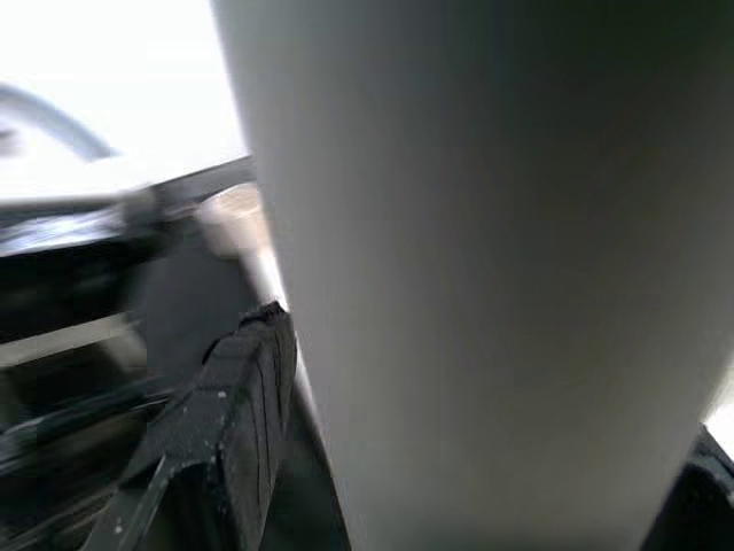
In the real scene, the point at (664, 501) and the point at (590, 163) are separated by 2.0 in, point to point.
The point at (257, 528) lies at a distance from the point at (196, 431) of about 0.7 in.
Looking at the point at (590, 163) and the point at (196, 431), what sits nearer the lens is the point at (590, 163).
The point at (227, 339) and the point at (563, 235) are 2.3 in apart.
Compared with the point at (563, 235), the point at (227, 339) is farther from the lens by 1.4 in.
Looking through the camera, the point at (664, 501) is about 2.5 in away.
